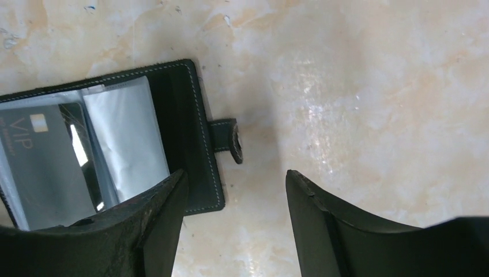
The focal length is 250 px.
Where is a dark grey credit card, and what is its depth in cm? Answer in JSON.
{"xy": [45, 135], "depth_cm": 15.5}
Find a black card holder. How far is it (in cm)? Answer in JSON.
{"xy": [196, 138], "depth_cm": 16.7}
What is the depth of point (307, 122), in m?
0.166
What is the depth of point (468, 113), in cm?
16.3
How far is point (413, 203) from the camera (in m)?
0.179
